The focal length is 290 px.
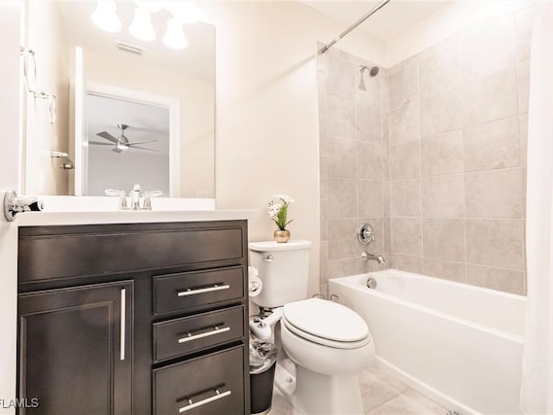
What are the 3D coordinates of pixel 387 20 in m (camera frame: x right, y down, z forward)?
(0.86, -1.44, 2.18)

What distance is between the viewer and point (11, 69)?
56cm

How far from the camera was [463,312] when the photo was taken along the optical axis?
6.08 feet

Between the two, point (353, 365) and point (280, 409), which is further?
point (280, 409)

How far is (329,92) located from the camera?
2.13 meters

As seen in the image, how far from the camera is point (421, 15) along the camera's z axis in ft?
6.96

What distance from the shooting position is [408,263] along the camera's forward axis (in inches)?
89.0

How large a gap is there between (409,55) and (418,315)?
196cm

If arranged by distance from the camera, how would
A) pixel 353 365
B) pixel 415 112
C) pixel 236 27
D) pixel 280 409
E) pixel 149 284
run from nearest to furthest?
pixel 149 284 < pixel 353 365 < pixel 280 409 < pixel 236 27 < pixel 415 112

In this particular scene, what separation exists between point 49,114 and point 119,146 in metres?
0.29

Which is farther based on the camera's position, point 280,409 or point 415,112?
point 415,112

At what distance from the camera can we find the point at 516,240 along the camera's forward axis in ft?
5.41

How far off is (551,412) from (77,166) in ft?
7.07

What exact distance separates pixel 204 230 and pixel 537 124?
4.50ft

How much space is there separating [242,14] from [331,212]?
1427mm

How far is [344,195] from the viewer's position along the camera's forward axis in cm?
216

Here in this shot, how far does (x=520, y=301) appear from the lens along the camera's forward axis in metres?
1.59

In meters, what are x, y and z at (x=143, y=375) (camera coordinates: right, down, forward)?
(-0.44, 0.55, 0.95)

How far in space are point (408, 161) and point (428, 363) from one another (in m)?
1.44

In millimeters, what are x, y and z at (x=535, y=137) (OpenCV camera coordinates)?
(1028, -277, 1106)

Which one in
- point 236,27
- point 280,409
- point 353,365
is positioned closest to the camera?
point 353,365

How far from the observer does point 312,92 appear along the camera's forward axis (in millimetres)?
2057

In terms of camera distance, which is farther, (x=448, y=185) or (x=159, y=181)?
(x=448, y=185)
